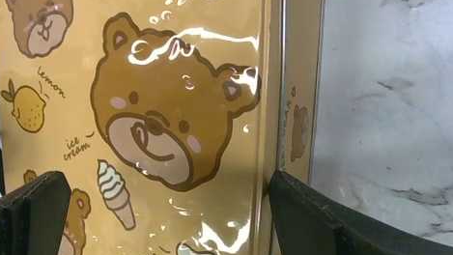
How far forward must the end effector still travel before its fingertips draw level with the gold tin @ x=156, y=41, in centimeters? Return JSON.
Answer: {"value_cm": 5.2}
